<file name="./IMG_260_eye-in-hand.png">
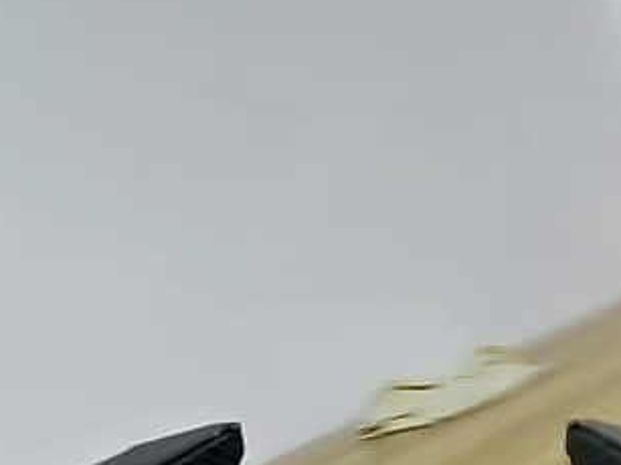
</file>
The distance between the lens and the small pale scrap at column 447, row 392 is 721 mm.
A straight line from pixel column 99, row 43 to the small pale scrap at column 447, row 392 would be 544 mm long.
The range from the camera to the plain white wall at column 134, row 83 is 737 mm.
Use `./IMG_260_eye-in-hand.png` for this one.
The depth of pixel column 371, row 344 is 778 mm.
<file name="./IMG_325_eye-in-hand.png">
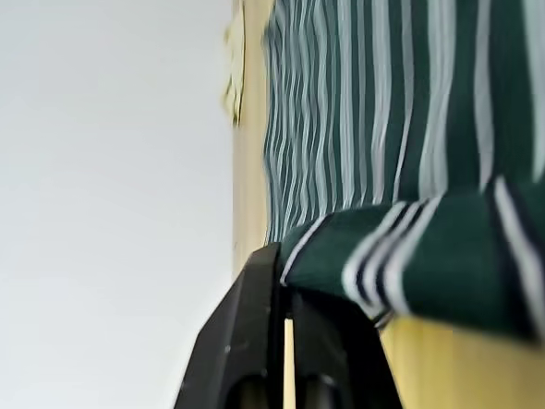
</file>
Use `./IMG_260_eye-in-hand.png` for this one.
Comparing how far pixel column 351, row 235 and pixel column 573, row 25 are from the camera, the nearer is pixel column 351, row 235.
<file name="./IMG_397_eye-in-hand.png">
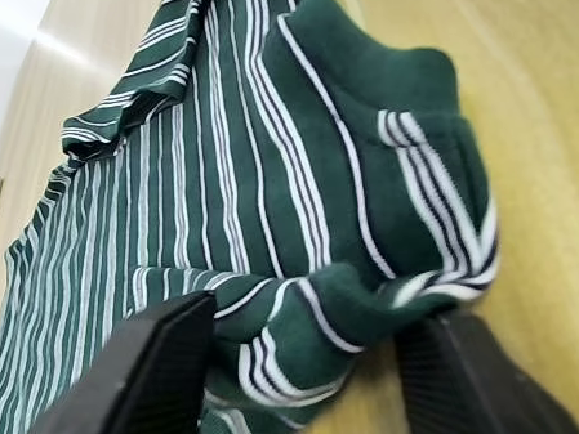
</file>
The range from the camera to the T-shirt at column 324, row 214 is 102 mm.
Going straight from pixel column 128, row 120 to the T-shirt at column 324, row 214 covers 177 mm.
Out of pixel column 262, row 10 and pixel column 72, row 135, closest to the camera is pixel column 262, row 10.
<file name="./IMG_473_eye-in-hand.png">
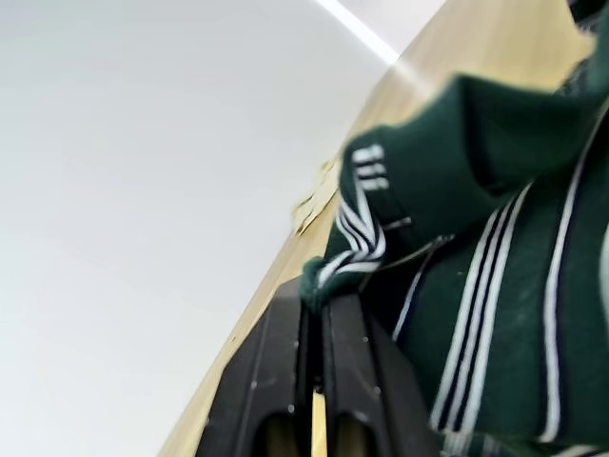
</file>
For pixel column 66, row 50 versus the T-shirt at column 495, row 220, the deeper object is pixel column 66, row 50.
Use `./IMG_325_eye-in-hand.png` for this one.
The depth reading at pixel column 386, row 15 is 125 mm.
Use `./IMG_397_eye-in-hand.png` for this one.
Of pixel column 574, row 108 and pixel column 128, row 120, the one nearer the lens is pixel column 574, row 108.
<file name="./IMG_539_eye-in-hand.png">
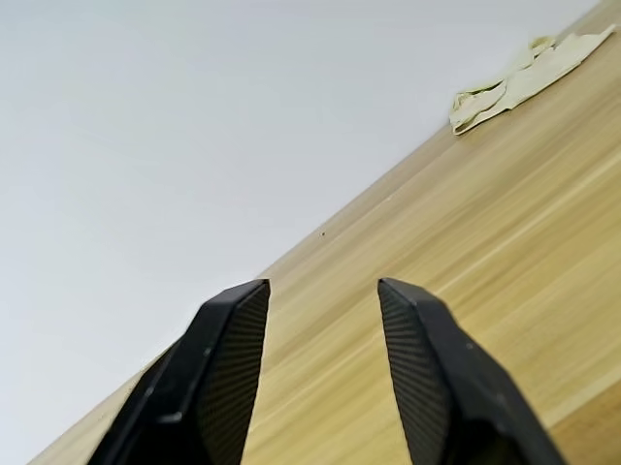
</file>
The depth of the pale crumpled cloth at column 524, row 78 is 451 mm.
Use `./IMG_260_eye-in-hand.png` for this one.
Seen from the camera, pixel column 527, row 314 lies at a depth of 854 mm.
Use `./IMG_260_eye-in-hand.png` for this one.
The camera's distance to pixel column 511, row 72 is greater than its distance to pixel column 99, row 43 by 172 mm.
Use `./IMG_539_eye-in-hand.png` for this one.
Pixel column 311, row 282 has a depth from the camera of 433 mm.
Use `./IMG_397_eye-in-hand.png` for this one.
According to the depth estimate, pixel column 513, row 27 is 102 mm from the camera.
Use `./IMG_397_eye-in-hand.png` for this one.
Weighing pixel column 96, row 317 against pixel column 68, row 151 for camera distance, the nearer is pixel column 96, row 317.
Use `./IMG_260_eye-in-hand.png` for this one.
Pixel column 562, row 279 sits 882 mm from the camera.
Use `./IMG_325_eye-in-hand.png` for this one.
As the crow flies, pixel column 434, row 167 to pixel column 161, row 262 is 639 mm.
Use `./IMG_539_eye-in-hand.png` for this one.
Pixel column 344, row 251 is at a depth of 445 mm.
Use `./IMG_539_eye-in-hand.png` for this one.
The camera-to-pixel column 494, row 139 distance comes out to 396 mm.
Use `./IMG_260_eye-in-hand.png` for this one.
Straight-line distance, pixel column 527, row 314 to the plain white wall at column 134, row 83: 577 mm.
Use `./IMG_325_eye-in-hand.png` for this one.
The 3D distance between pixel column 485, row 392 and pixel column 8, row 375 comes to 757 mm.
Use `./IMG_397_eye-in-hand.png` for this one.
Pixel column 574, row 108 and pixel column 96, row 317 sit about 212 mm from each other.
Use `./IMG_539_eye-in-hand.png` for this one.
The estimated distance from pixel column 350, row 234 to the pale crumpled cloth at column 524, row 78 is 357 mm.
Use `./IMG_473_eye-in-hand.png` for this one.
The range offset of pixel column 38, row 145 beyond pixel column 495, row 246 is 465 mm.
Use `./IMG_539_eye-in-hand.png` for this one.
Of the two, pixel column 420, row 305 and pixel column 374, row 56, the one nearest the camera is pixel column 420, row 305.
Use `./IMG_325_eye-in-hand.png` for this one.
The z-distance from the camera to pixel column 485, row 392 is 85 mm.
